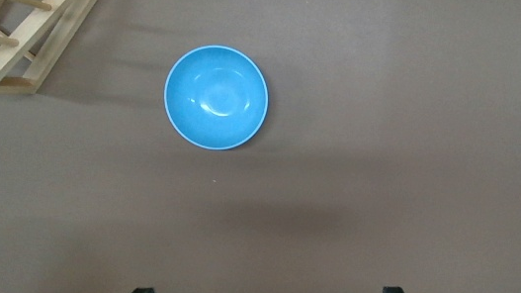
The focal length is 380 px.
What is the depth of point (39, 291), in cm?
59.6
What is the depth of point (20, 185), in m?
0.57
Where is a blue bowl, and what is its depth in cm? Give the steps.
Pixel: (216, 90)
Edges: (164, 97), (267, 97)
Size in pixels = 267 - 164 = 103 px
Real size: about 13.5 cm
Depth = focal length * real size / size in pixels = 380 * 13.5 / 103 = 49.8 cm
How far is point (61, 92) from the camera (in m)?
0.54
